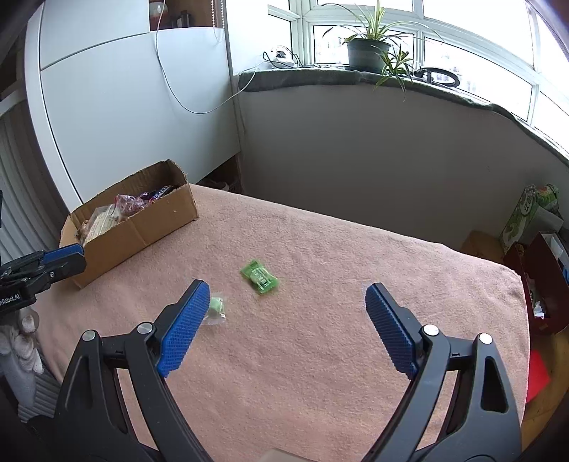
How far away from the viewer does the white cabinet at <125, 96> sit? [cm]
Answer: approx. 35.4 cm
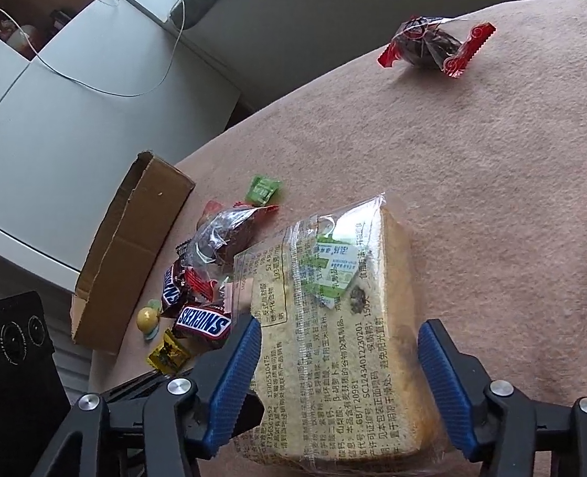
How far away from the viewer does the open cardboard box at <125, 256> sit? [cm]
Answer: approx. 34.4 cm
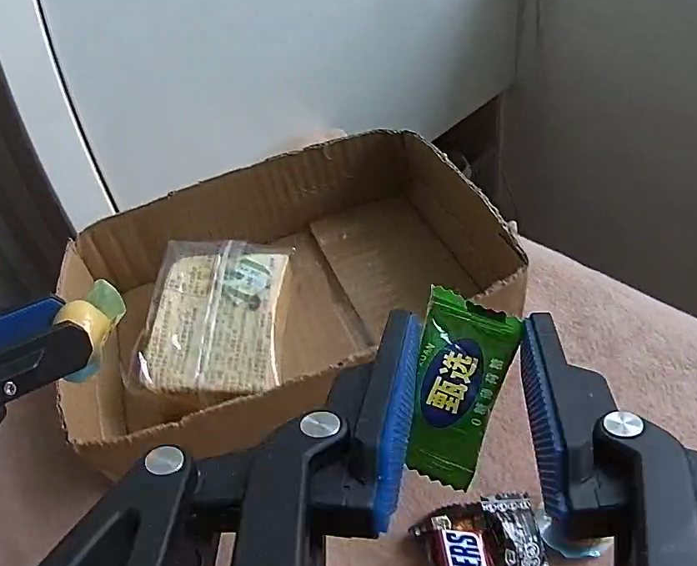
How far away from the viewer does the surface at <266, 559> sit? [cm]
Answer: approx. 5.8 cm
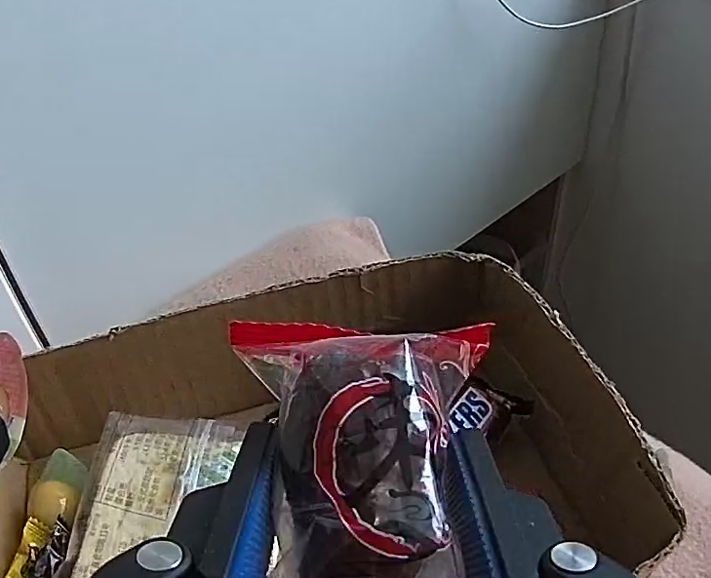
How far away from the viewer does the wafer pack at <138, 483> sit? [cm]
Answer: approx. 20.6 cm
